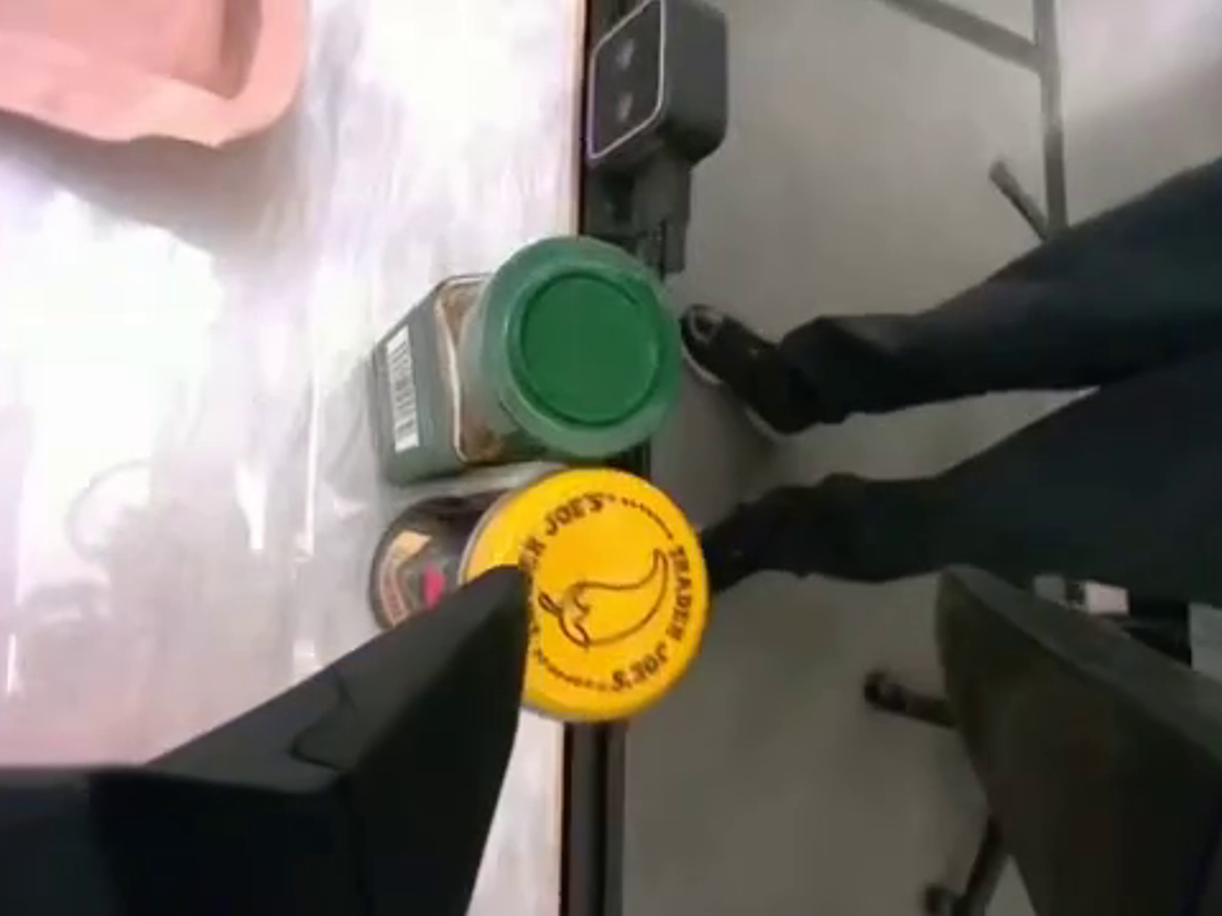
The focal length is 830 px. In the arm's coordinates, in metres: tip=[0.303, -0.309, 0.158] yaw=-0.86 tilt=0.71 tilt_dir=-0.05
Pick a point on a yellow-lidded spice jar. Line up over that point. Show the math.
Yellow-lidded spice jar: pixel (588, 593)
Spot straight below the gripper: (601, 602)
Error right in the image ~ -0.003 m
Error up in the image ~ 0.001 m
Image right, in the arm's axes = (cos(yaw), sin(yaw)) = (cos(-0.86), sin(-0.86)) = (0.652, -0.758)
Image up, in the arm's axes = (-sin(yaw), cos(yaw)) = (0.758, 0.652)
Move = error right * image right + error up * image up = -0.003 * (0.652, -0.758) + 0.001 * (0.758, 0.652) = (-0.001, 0.003) m
New position = tip + move = (0.303, -0.309) + (-0.001, 0.003) = (0.302, -0.306) m
Distance to move = sqrt((-0.001)**2 + 0.003**2) = 0.003 m
Lined up before moving (within 0.02 m)? 0.003 < 0.02, so yes
